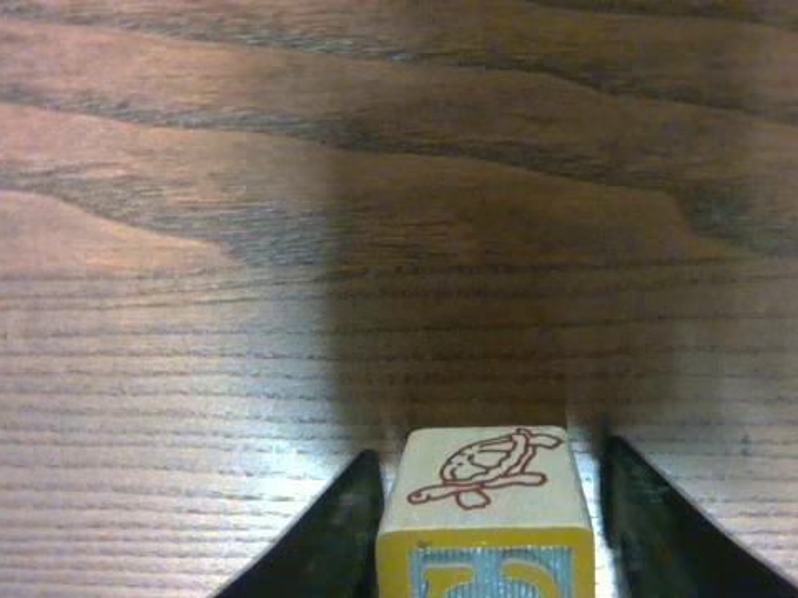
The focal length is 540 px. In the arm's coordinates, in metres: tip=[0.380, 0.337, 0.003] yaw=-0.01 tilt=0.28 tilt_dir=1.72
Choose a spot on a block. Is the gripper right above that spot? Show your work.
Block: pixel (482, 530)
Spot straight below the gripper: (479, 494)
Offset right in the picture ≈ 0.002 m
Offset up in the picture ≈ 0.007 m (measured parallel to the ground, though from here the point appears below the landing spot)
Picture right, in the arm's axes = (cos(yaw), sin(yaw)) = (cos(-0.01), sin(-0.01)) = (1.000, -0.010)
Picture up, in the arm's axes = (-sin(yaw), cos(yaw)) = (0.010, 1.000)
Move = offset right · picture right + offset up · picture up = 0.002 · (1.000, -0.010) + 0.007 · (0.010, 1.000) = (0.002, 0.007) m
Goal = tip + move = (0.380, 0.337) + (0.002, 0.007) = (0.382, 0.344) m
Length of the move = √(0.002² + 0.007²) = 0.007 m
Lined up (within 0.02 m)? 0.007 < 0.02, so yes
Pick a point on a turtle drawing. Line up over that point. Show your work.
Turtle drawing: pixel (482, 467)
Spot straight below the gripper: (479, 494)
Offset right in the picture ≈ 0.001 m
Offset up in the picture ≈ 0.009 m
Picture right, in the arm's axes = (cos(yaw), sin(yaw)) = (cos(-0.01), sin(-0.01)) = (1.000, -0.010)
Picture up, in the arm's axes = (-sin(yaw), cos(yaw)) = (0.010, 1.000)
Move = offset right · picture right + offset up · picture up = 0.001 · (1.000, -0.010) + 0.009 · (0.010, 1.000) = (0.001, 0.009) m
Goal = tip + move = (0.380, 0.337) + (0.001, 0.009) = (0.381, 0.346) m
Length of the move = √(0.001² + 0.009²) = 0.009 m
Lined up to begin with (within 0.02 m)? 0.009 < 0.02, so yes
